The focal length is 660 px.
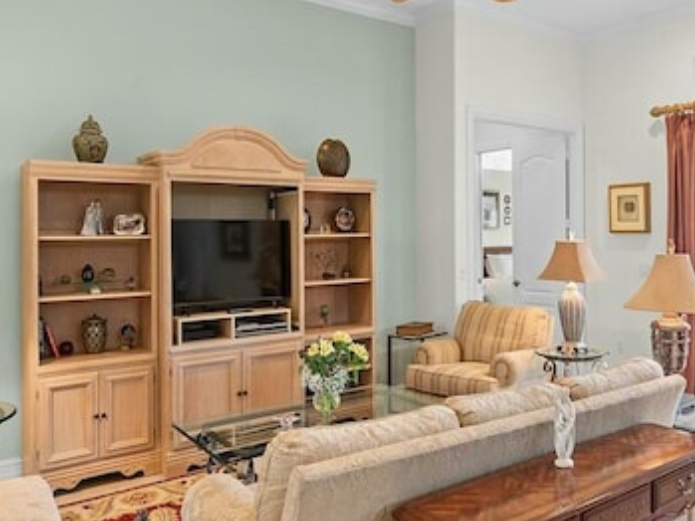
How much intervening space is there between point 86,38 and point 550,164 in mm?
4171

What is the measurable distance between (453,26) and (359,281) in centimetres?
224

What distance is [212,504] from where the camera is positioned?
92.3 inches

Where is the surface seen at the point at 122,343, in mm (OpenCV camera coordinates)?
(-1418, 518, 4518)

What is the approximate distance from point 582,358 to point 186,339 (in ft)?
8.09

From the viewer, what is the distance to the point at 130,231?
433 centimetres

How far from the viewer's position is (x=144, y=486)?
4.17 m

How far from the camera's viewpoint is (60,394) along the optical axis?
4.04 metres

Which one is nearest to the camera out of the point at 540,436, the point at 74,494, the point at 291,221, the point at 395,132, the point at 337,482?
the point at 337,482

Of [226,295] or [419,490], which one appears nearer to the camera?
[419,490]

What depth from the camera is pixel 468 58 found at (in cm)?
536

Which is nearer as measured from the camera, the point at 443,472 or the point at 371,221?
the point at 443,472

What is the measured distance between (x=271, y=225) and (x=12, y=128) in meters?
1.68

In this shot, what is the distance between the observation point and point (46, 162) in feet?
13.0

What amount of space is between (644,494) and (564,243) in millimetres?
2205

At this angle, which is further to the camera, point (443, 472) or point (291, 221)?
point (291, 221)

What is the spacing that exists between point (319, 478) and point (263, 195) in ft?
11.3

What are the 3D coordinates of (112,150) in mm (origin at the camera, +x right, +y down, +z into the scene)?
(-1509, -734, 4516)

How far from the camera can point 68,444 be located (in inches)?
160

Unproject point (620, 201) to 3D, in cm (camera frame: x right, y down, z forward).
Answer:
(251, -54, 578)

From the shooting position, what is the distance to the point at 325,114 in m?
5.35

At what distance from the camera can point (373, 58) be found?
5562mm

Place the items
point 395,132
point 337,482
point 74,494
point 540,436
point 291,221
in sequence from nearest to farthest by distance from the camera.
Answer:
point 337,482, point 540,436, point 74,494, point 291,221, point 395,132
